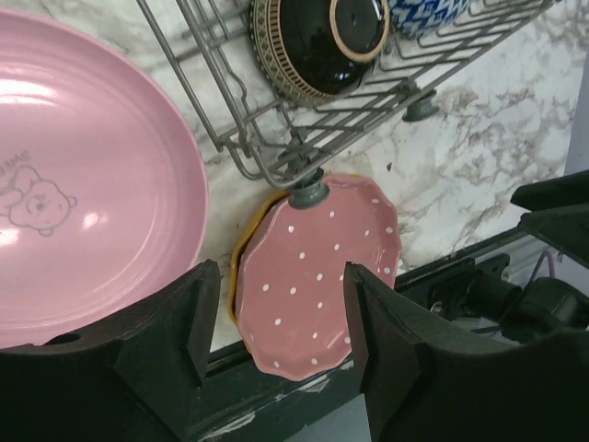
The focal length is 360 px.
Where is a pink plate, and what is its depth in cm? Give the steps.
Pixel: (289, 296)
Edge pixels: (256, 364), (372, 181)
Span in pixels = √((372 - 256)² + (364 - 181)²) = 217 px
Actual span ≈ 18.9 cm
Distance from the camera = focal length × actual span / span in pixels = 360 × 18.9 / 217 = 31.4 cm
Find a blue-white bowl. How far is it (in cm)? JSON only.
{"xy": [416, 17], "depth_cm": 32.1}
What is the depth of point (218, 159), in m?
0.287
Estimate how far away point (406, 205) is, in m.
0.428
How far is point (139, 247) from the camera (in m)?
0.259
